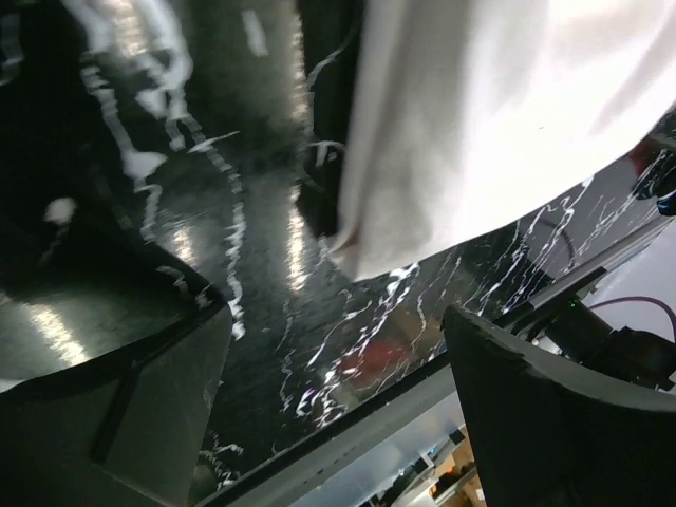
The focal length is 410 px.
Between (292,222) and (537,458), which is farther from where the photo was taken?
(292,222)

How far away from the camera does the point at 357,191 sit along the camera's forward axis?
132 mm

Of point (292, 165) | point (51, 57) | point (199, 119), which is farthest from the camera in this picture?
point (292, 165)

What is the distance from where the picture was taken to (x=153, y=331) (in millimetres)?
137

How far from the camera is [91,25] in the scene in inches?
2.92

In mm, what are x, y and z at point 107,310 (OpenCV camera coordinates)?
(-68, 15, 120)

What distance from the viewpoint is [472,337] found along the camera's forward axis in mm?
119

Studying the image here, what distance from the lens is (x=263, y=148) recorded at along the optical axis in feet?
0.372

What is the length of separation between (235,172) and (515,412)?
0.093 meters

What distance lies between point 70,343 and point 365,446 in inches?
15.06

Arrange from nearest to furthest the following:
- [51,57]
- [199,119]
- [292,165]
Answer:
[51,57] → [199,119] → [292,165]

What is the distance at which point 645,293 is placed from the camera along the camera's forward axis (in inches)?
29.54

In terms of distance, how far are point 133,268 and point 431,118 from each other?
92mm

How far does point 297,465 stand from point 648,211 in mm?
500

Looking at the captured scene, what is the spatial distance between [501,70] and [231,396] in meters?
0.177

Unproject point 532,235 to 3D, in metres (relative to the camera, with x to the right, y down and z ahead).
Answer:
(0.142, -0.016, 0.301)

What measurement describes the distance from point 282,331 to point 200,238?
0.251 ft

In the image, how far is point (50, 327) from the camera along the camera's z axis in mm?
113

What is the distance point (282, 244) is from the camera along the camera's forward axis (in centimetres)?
14.6

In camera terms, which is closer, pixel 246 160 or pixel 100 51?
pixel 100 51

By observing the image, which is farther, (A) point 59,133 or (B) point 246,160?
(B) point 246,160

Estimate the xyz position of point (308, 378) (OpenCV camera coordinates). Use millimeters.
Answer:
(-18, 71, 241)

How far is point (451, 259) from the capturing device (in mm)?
242
